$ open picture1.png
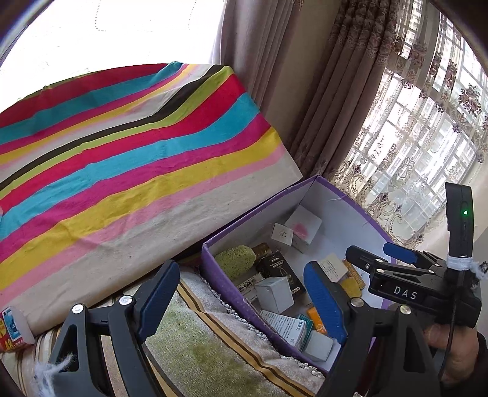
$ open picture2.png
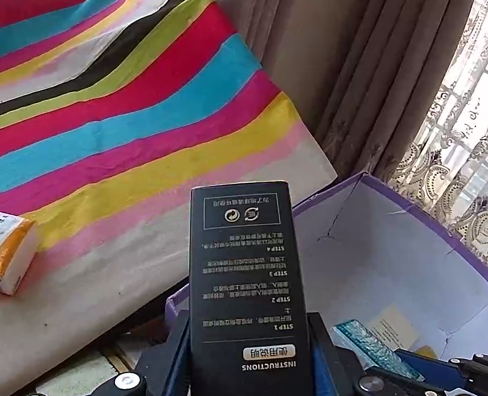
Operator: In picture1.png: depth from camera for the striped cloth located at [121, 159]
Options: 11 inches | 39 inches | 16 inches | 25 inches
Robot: 11 inches
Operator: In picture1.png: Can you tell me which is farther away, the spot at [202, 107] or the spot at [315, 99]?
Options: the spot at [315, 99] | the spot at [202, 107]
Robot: the spot at [315, 99]
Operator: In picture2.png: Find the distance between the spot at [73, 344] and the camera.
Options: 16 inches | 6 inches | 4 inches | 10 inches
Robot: 6 inches
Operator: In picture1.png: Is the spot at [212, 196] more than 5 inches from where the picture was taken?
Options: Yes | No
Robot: Yes
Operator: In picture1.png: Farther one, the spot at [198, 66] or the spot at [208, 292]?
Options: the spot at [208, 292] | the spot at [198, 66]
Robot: the spot at [198, 66]
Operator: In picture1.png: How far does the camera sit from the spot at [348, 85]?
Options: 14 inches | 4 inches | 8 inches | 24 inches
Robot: 24 inches
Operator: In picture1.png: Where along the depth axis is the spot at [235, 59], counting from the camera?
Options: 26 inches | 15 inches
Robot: 15 inches
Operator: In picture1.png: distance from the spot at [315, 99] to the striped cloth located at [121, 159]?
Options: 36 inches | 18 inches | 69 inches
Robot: 36 inches
